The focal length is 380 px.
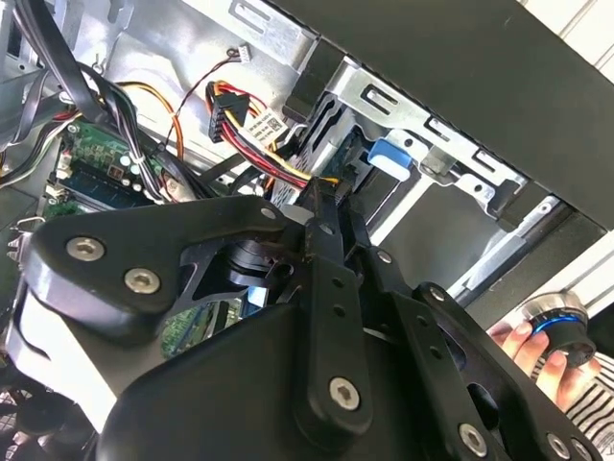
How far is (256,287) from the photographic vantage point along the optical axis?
0.376 feet

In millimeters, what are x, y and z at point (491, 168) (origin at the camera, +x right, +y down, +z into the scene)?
(67, -22, 136)

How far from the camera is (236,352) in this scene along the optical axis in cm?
7.0

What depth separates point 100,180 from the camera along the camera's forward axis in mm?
298

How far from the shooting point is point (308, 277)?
92 millimetres

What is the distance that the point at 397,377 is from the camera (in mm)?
82

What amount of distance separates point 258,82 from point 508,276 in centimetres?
21.5

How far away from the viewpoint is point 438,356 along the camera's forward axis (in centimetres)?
8.4

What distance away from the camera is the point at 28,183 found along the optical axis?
32.0 cm

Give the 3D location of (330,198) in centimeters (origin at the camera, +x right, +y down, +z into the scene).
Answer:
(0.9, -1.1, 13.8)

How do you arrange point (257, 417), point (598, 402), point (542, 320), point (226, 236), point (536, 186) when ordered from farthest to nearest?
1. point (598, 402)
2. point (542, 320)
3. point (536, 186)
4. point (226, 236)
5. point (257, 417)

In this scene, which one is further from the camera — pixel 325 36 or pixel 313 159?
pixel 313 159

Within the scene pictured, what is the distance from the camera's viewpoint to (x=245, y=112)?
6.36 inches

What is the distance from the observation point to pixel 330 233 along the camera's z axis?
11.6cm

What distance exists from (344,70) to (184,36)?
19.5cm

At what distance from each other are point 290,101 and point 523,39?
0.071 meters

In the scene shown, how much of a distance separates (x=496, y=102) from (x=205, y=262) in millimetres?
100

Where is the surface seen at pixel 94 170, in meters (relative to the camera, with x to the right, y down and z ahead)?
(-0.167, -0.046, 0.300)

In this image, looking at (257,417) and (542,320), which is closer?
(257,417)

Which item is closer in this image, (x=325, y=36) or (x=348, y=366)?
(x=348, y=366)

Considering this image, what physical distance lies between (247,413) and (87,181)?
0.287 meters

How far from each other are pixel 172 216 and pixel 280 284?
0.123ft

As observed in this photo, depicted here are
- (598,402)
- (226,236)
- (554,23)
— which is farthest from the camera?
(598,402)
